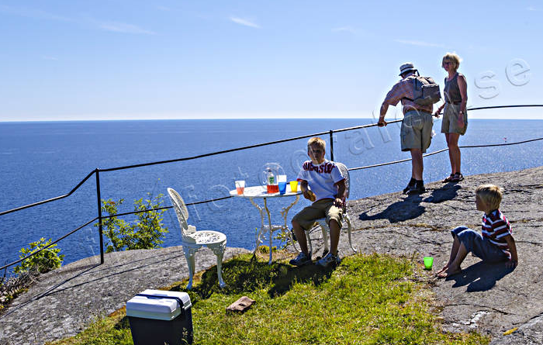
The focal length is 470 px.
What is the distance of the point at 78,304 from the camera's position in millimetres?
4999

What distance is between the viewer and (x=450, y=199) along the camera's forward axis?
684 centimetres

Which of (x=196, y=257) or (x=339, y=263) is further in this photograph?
(x=196, y=257)

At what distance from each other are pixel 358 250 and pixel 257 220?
124 feet

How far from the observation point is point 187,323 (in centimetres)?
374

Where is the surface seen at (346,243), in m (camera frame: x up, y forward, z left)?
(-0.88, 5.82, -0.94)

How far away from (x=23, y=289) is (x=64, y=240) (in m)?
33.3

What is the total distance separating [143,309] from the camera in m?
3.62

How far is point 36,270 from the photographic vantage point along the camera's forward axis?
20.6 feet

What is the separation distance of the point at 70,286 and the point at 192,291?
1.64 meters

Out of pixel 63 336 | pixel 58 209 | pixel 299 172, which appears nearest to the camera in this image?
pixel 63 336

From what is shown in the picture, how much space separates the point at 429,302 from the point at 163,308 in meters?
2.17

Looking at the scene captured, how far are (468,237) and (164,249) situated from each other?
163 inches

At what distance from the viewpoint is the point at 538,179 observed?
7.21m

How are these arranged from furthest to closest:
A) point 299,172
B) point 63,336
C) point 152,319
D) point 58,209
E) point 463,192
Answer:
point 58,209 > point 463,192 > point 299,172 > point 63,336 > point 152,319

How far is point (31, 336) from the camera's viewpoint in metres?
4.48

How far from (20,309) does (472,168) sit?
7351 cm

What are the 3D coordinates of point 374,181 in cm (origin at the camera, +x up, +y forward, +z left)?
(-128, 6339, -1401)

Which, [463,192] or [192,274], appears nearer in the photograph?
[192,274]

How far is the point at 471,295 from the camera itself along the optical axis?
3.76m

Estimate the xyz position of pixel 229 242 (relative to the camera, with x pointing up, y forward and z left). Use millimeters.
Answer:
(-5029, 33667, 2979)

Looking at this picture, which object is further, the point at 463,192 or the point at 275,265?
the point at 463,192

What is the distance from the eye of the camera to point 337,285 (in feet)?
14.9
